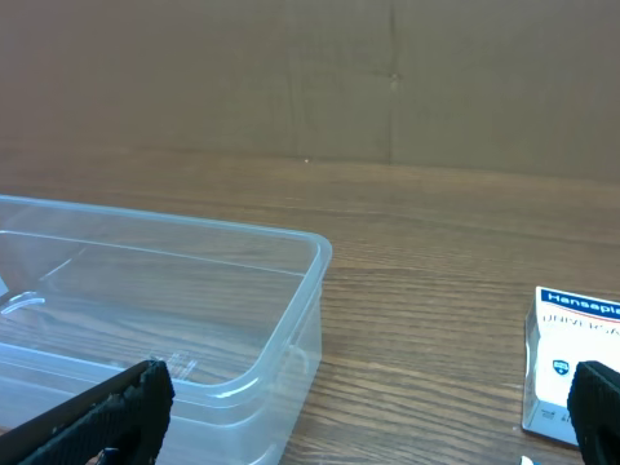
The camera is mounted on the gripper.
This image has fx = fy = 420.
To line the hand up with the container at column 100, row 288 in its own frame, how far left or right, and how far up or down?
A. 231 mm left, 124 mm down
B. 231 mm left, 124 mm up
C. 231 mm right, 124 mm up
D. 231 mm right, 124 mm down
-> A.
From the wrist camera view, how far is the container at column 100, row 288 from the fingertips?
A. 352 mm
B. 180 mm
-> A.
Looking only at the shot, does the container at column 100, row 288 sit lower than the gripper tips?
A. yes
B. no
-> B.
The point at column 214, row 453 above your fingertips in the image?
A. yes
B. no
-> B.
